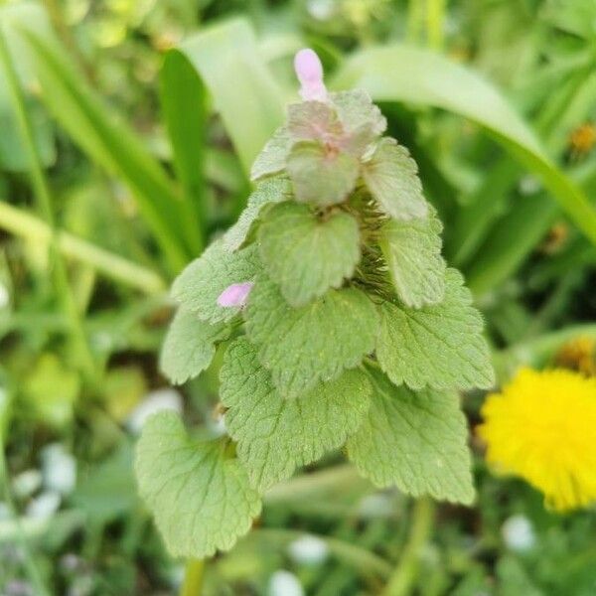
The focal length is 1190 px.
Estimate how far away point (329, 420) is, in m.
0.166
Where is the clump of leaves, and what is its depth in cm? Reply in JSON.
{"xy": [319, 329], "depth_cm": 16.0}
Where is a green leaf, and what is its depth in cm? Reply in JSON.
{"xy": [109, 144], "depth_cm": 25.5}
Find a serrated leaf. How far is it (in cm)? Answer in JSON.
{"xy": [282, 417], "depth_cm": 16.7}
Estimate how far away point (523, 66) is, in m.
0.308
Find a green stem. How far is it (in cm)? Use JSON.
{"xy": [335, 548], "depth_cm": 24.8}
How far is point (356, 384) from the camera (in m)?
0.170
